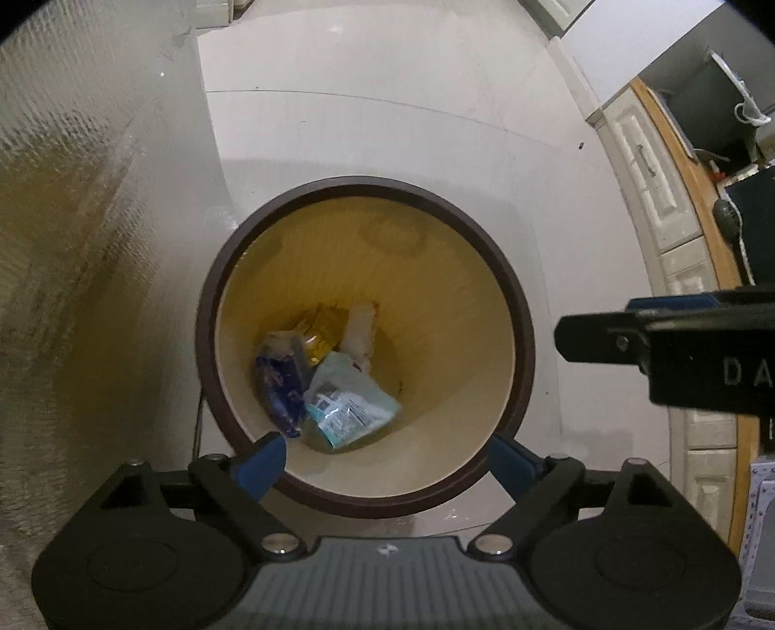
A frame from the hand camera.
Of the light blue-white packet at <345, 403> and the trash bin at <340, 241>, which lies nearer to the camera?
It looks like the trash bin is nearer.
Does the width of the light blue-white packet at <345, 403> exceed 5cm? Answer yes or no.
Yes
